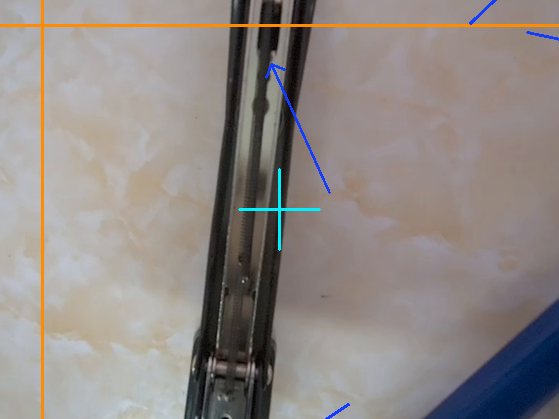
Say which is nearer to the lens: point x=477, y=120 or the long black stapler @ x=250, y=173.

It looks like the long black stapler @ x=250, y=173 is nearer.

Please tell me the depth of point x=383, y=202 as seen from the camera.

About 14.4 cm.

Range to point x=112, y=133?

The camera is 13.8 cm from point x=112, y=133.

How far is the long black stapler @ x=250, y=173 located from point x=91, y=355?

About 9.6 cm.

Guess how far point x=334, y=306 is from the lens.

Its depth is about 14.2 cm.

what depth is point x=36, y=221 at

It's about 13.5 cm away.

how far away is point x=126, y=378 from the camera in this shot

The depth is 13.6 cm.

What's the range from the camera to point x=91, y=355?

About 13.5 cm.

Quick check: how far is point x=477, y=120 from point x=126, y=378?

The distance is about 16.6 cm.

